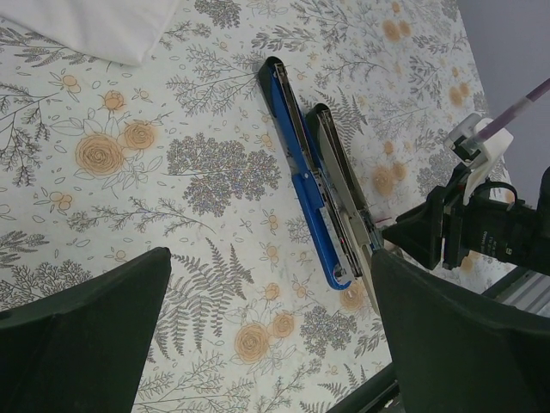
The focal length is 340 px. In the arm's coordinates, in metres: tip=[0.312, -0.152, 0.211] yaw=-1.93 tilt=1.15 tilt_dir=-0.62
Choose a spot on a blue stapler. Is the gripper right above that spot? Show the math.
Blue stapler: pixel (306, 186)
Going straight down, the gripper lands at: (166, 267)
Offset right in the image ≈ 0.152 m
Offset up in the image ≈ 0.099 m
Image right, in the arm's axes = (cos(yaw), sin(yaw)) = (cos(-1.93), sin(-1.93)) = (-0.352, -0.936)
Image up, in the arm's axes = (-sin(yaw), cos(yaw)) = (0.936, -0.352)
Move = offset right · image right + offset up · image up = 0.152 · (-0.352, -0.936) + 0.099 · (0.936, -0.352) = (0.039, -0.177) m
Goal = tip + move = (0.312, -0.152) + (0.039, -0.177) = (0.351, -0.329) m
Length of the move = √(0.039² + (-0.177)²) = 0.181 m
Lined up (within 0.02 m)? 0.181 ≥ 0.02, so no
